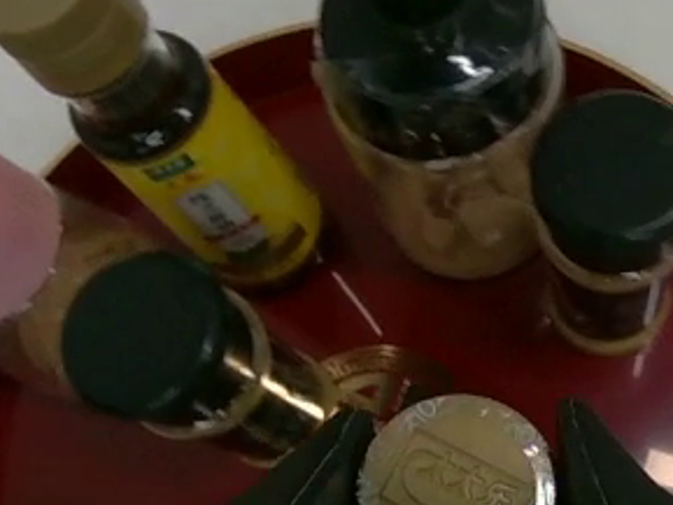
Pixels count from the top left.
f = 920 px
From where this photo was taken, how far away is point x=131, y=489? Answer: 12.5 inches
I'd like the distance from the camera to point x=504, y=140. Answer: 9.1 inches
Point x=669, y=308 is it farther from camera than point x=180, y=350? Answer: yes
Camera distance of point x=140, y=282? Answer: 8.8 inches
Find the depth of point x=371, y=54. Answer: 8.7 inches
Calculate the distance from point x=504, y=140 to point x=254, y=387. Answer: 3.5 inches
Compute the depth of point x=254, y=387 in camera coordinates. Answer: 9.4 inches
